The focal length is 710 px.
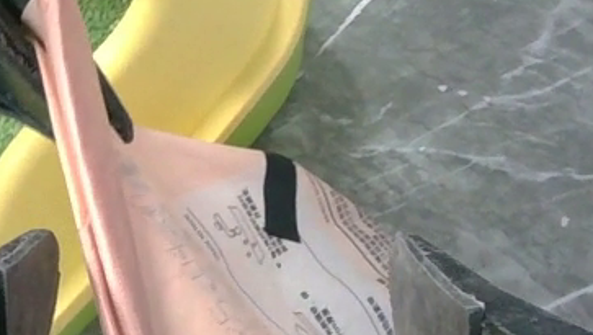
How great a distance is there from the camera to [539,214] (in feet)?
1.19

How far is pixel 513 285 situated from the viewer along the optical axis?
0.36 metres

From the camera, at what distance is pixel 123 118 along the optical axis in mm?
186

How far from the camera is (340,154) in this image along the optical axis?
1.300ft

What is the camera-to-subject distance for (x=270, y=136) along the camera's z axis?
16.14 inches

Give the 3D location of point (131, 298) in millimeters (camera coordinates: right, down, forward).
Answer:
(-33, 26, 138)

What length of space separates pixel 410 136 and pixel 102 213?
26.7cm

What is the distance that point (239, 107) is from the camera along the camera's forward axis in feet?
1.05

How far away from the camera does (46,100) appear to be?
0.16 meters

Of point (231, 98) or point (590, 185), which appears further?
point (590, 185)

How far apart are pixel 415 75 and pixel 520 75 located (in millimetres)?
54

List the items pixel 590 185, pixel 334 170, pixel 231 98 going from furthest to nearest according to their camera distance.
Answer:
1. pixel 334 170
2. pixel 590 185
3. pixel 231 98

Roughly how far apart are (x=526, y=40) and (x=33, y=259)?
1.036 ft

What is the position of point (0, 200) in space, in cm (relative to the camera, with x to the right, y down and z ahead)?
(-11.9, 1.3, 27.6)

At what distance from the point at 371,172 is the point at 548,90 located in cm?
10.0

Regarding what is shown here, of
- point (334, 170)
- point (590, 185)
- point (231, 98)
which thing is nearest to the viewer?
point (231, 98)

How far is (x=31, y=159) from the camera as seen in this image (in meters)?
0.27

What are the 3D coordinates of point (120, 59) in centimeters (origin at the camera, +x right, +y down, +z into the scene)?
(-7.0, -4.2, 27.5)

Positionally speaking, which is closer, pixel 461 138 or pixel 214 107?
pixel 214 107

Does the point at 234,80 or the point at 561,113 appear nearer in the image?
the point at 234,80

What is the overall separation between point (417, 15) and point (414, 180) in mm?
96

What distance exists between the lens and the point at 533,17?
1.275 ft
